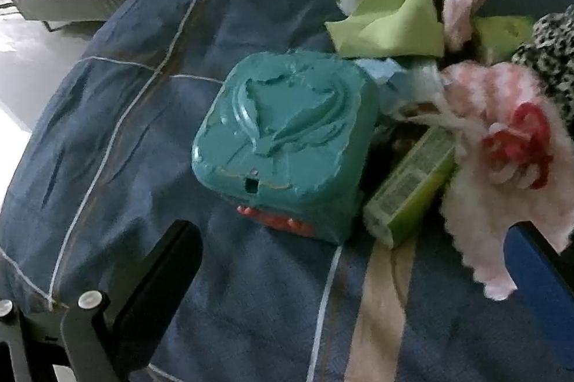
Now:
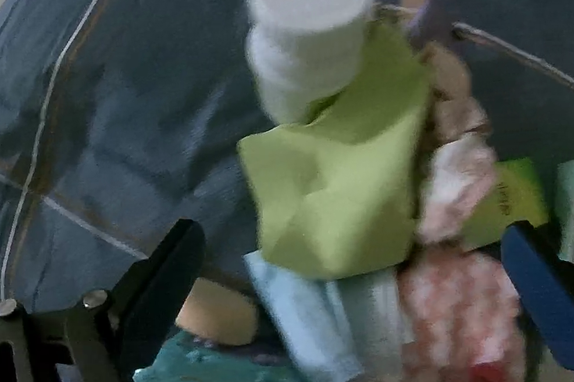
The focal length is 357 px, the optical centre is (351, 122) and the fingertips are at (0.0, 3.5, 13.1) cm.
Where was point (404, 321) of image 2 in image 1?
[445, 77]
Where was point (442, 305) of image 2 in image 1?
[474, 74]
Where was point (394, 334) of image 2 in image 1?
[438, 81]
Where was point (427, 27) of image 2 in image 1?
out of view
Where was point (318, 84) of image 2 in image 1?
out of view
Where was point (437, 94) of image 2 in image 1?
out of view
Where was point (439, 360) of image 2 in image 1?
[479, 105]
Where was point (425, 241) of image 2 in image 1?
[451, 36]
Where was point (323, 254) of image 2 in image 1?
[380, 42]
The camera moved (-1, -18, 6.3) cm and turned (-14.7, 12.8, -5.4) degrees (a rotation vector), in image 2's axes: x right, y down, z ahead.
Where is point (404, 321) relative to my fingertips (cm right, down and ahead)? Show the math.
Same point in image 1: (445, 77)
Lens distortion: too large to triangulate
Depth by eye ≈ 15.4 cm
Right of the camera ≈ 2.6 cm
Down from the camera ≈ 9.8 cm
Offset = (right, down, depth) - fingertips = (2.6, 9.8, 15.4) - (0.0, 3.5, 13.1) = (2.6, 6.3, 2.3) cm
Would closing now pinch that exact spot? no
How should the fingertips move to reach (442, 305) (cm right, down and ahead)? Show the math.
Same point in image 1: (474, 74)
Lens distortion: too large to triangulate
Depth by eye ≈ 16.4 cm
Right of the camera ≈ 4.8 cm
Down from the camera ≈ 9.5 cm
Offset = (right, down, depth) - fingertips = (4.8, 9.5, 16.4) - (0.0, 3.5, 13.1) = (4.8, 6.0, 3.3) cm
Would closing now pinch that exact spot? no
